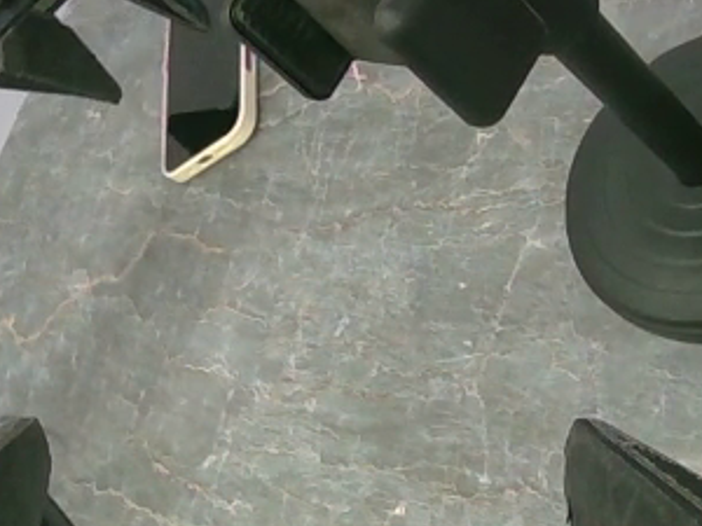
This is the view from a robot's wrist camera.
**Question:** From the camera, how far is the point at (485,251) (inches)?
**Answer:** Around 15.2 inches.

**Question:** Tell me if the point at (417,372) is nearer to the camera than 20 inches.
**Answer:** Yes.

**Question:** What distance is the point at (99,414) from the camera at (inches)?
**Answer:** Around 21.2 inches.

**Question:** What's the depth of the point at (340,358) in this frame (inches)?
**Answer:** Around 16.6 inches.

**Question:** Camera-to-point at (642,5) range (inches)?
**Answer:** Around 14.8 inches.

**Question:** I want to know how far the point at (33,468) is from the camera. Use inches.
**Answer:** Around 5.5 inches.

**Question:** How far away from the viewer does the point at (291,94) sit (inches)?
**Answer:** Around 20.3 inches.

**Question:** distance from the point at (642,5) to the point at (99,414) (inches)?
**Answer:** Around 14.5 inches.

